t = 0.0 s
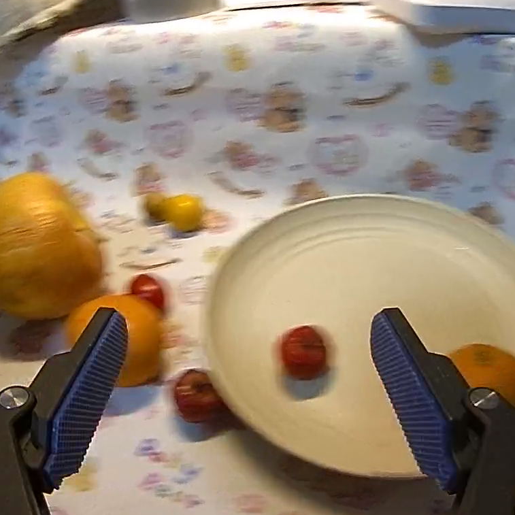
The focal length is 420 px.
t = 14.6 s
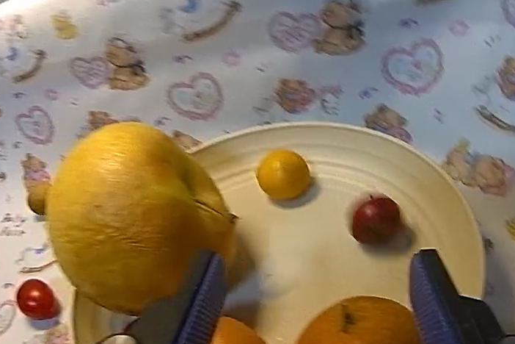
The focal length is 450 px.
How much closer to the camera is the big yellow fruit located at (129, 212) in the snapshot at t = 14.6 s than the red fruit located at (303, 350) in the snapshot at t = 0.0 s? 28 mm
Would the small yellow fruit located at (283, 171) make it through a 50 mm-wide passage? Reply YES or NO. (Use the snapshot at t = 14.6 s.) YES
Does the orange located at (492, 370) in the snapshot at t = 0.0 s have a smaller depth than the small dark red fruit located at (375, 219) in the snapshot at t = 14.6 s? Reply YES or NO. YES
